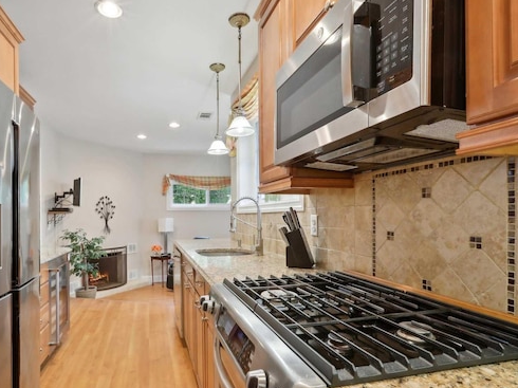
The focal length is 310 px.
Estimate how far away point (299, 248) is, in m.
1.69
